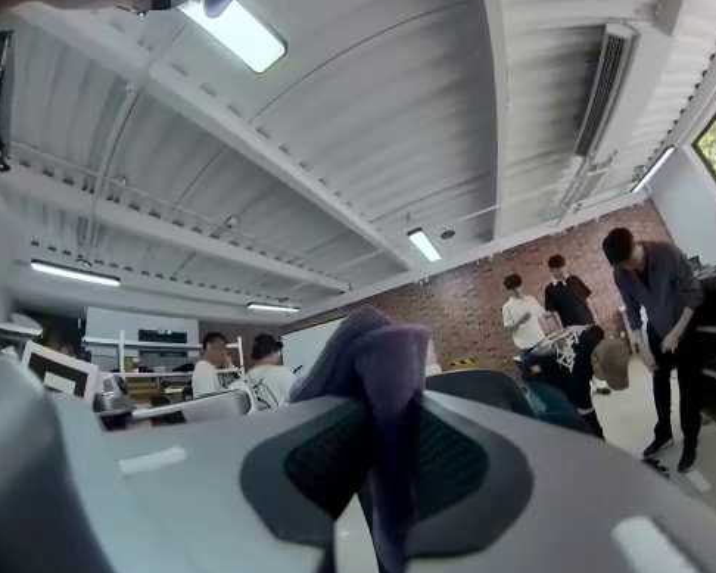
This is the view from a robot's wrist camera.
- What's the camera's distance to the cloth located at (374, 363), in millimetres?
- 94 mm
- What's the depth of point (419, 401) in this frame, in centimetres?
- 9.1 cm
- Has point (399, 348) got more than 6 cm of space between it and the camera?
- yes
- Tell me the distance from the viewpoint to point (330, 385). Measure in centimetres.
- 10.1 cm
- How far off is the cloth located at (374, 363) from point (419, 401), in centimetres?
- 2.7 cm
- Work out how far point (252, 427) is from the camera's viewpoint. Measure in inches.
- 2.6 in
